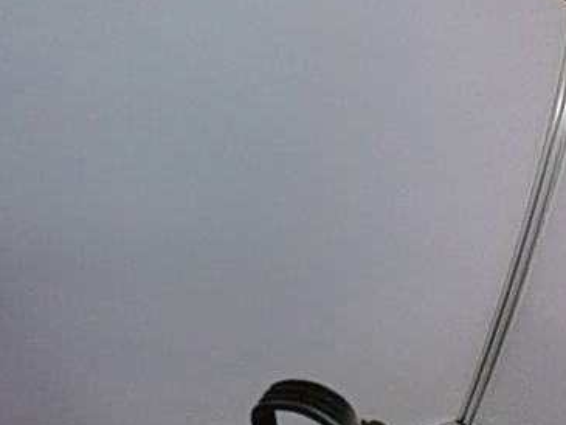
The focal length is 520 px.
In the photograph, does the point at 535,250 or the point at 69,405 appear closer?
the point at 69,405

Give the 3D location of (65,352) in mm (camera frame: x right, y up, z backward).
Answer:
(-296, -191, -654)

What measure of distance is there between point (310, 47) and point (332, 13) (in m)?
0.057

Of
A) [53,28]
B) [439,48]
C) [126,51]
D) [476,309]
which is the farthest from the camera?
[476,309]

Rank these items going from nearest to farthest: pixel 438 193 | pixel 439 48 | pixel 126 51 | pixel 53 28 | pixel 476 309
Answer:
pixel 53 28, pixel 126 51, pixel 439 48, pixel 438 193, pixel 476 309

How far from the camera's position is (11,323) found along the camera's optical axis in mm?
609

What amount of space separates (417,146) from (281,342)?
37.4 cm

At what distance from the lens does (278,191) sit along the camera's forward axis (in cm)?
71.5

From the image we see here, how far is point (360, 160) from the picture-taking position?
756 mm

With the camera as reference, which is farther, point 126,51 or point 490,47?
point 490,47

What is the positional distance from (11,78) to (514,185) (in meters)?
0.858

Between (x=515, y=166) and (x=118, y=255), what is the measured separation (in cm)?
71.4

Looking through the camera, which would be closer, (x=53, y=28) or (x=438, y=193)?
(x=53, y=28)

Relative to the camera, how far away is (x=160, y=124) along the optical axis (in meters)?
0.616

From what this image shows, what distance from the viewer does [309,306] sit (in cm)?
80.2

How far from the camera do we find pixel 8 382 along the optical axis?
0.628 metres

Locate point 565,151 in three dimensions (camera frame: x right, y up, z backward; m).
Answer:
(0.554, 0.116, -0.916)

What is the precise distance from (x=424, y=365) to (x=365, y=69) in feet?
1.944

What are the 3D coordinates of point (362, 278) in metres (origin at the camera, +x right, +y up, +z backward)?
(0.126, -0.107, -0.831)

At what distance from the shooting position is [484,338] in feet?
3.411

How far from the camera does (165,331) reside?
2.325 ft

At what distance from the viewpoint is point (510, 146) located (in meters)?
0.891

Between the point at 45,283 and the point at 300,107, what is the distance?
40.4 cm
